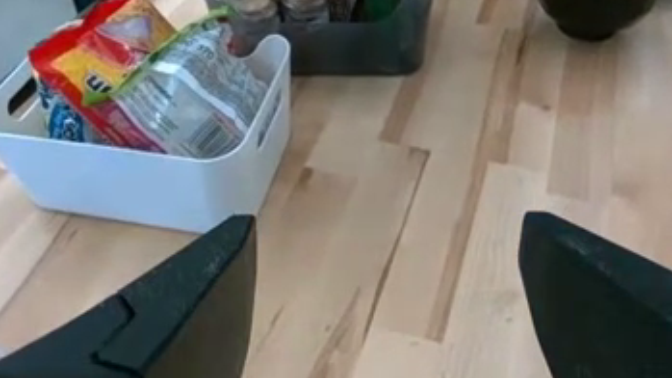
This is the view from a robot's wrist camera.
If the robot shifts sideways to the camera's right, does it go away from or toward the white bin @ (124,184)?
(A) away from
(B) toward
A

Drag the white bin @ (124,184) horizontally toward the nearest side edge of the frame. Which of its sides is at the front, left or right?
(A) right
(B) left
B

